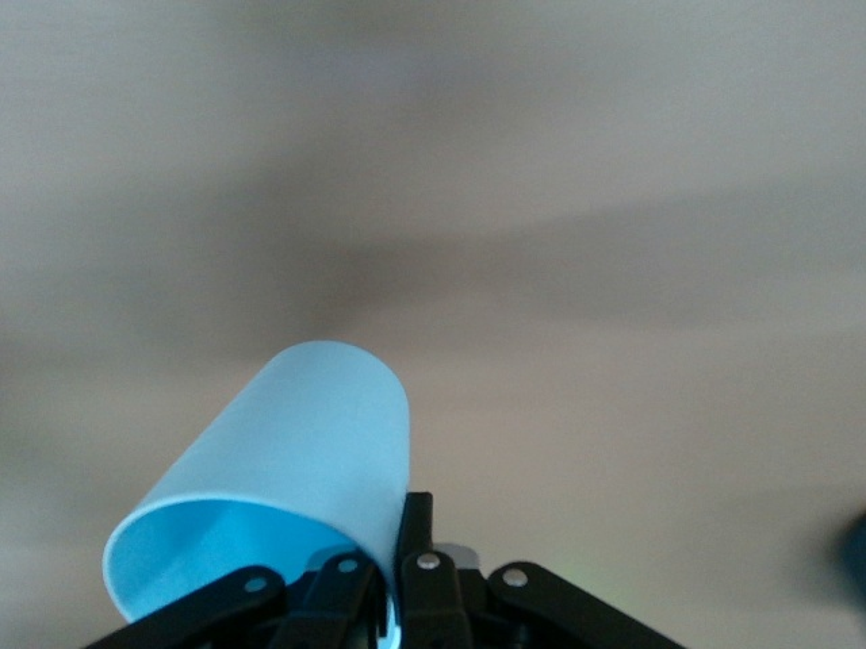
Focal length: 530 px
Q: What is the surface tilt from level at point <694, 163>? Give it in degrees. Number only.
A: 0
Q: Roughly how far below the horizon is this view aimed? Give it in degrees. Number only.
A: 53
